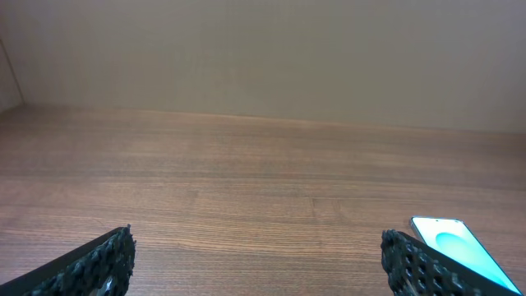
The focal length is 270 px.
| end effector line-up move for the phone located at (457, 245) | Right by 23.4 cm / down by 17.2 cm |
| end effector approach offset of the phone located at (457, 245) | 16.4 cm |
